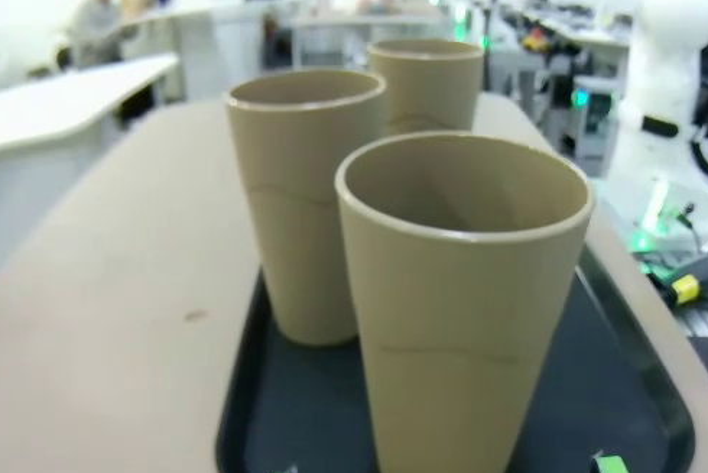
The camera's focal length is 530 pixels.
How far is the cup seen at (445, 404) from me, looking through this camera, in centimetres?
18.6 cm.

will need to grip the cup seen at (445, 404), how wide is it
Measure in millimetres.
73 mm.

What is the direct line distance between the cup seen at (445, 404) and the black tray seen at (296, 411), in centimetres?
13.3 cm.

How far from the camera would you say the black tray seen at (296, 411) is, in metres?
0.294 m.

